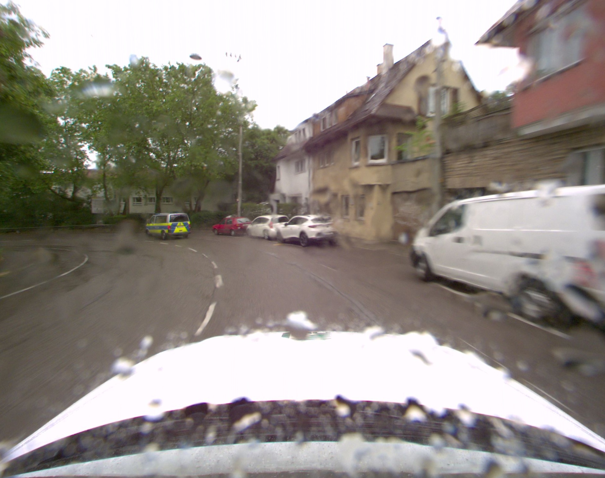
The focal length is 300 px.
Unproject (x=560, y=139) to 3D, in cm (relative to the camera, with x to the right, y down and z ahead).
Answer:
(640, -243, 725)

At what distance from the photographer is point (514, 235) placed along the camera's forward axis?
4353 millimetres

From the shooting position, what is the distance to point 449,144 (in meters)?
11.1

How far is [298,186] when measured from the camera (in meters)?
24.5

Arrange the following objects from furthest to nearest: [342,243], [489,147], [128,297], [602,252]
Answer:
[342,243], [489,147], [128,297], [602,252]

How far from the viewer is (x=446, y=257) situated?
5.91 meters

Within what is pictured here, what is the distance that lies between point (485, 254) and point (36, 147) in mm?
16913

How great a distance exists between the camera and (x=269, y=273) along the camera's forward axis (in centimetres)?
838

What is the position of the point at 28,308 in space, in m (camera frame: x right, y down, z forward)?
(-5.41, 1.34, 5.97)

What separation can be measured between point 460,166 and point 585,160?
354 cm

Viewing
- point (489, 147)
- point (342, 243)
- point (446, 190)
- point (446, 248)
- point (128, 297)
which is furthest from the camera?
point (342, 243)

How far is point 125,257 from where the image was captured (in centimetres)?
1443

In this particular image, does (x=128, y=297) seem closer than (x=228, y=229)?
Yes

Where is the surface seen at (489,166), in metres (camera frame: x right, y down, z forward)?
(5.95, -2.28, 9.34)

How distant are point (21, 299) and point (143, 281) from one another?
2405 mm

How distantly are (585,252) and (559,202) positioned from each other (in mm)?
668

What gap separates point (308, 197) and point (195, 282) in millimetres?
15994

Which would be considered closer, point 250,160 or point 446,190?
point 446,190

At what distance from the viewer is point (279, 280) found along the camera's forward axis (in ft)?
24.2

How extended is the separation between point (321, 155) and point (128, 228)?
88.0ft

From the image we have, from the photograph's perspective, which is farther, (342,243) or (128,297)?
(342,243)

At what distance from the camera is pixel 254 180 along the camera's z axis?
36840mm

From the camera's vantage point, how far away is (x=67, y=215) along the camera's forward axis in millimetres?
36985
